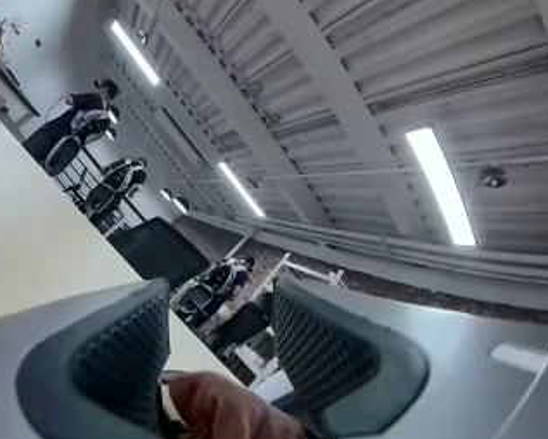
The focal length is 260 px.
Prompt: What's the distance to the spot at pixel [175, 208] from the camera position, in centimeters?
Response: 490.7cm

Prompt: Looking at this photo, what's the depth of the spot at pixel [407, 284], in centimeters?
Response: 328.5cm

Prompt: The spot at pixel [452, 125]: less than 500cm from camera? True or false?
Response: true

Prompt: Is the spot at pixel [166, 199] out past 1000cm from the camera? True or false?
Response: false

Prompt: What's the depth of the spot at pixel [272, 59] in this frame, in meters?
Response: 2.620m

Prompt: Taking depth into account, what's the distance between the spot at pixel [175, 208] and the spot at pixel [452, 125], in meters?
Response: 4.574m

